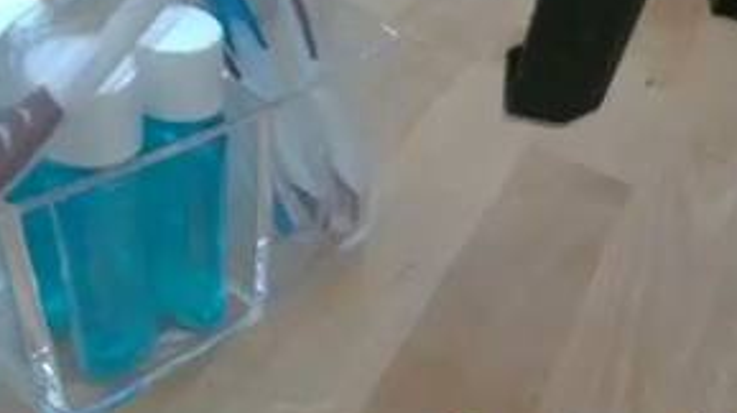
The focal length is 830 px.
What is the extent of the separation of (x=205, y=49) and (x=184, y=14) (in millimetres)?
13

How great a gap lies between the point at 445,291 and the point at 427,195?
0.170 ft

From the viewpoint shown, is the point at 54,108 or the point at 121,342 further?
the point at 121,342

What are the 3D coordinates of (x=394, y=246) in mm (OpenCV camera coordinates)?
(10, 14, 299)

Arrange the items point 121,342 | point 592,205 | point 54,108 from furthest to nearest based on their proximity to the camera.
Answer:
point 592,205 → point 121,342 → point 54,108

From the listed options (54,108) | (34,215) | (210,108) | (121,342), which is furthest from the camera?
(121,342)

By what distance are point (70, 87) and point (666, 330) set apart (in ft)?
0.68

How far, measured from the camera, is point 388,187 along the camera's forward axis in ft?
1.07

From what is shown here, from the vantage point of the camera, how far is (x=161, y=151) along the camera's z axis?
0.20m

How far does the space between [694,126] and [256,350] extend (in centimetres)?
24.9

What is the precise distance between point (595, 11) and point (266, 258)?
0.14 m

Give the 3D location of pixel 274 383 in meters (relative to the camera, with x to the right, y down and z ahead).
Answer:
(-0.027, 0.053, 0.247)

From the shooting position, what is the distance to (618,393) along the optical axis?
255 millimetres

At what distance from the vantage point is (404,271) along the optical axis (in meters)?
0.29

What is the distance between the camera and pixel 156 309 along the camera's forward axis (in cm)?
23.9

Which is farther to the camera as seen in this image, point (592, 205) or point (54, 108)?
point (592, 205)

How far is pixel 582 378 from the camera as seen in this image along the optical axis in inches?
10.19

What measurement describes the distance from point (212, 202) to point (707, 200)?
21.9cm

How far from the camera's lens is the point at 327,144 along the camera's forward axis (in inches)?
10.79

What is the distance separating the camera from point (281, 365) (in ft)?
0.83

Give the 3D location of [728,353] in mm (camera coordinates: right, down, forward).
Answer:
(127, 51, 274)

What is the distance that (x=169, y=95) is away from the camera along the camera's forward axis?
0.675ft
